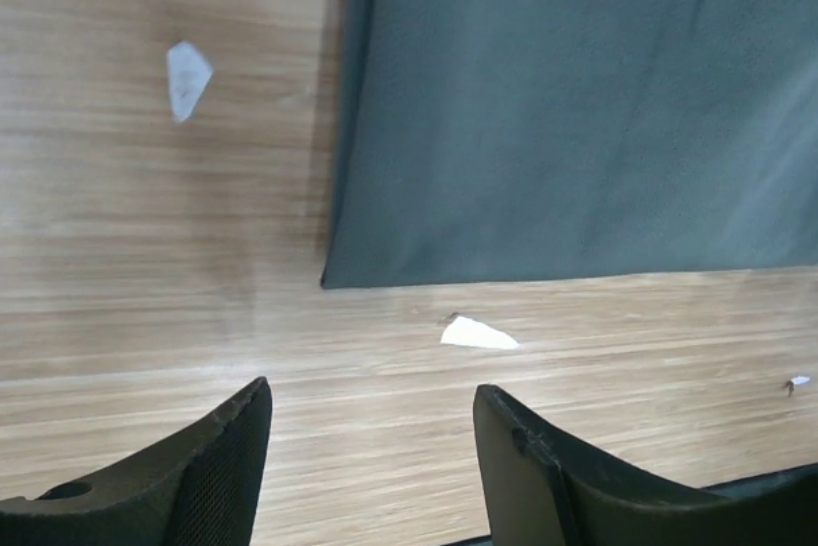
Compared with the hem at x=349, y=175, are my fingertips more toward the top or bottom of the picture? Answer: bottom
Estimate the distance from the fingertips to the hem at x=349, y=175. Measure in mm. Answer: 59
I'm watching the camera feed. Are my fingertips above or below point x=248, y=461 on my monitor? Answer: above
